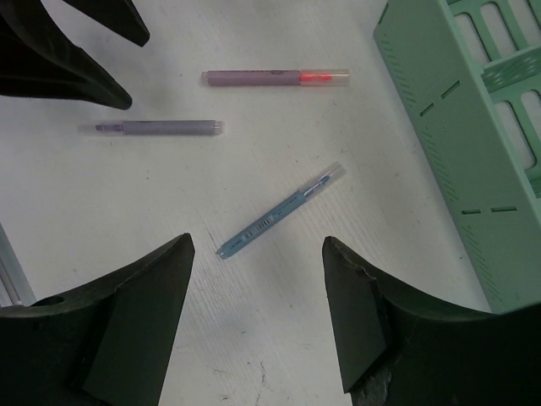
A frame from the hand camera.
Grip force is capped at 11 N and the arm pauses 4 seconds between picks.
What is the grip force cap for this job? 11 N
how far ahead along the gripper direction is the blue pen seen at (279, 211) 0.081 metres
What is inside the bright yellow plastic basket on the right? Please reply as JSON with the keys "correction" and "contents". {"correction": "The plastic basket on the right is green, not yellow.", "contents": "Nothing can be seen inside the part in view."}
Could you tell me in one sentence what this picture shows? Three slim pens or markers with clear caps lie on a scuffed white surface beside a green plastic basket, with dark gripper fingers reaching in from the edges.
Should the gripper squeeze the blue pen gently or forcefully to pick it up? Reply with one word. Gently
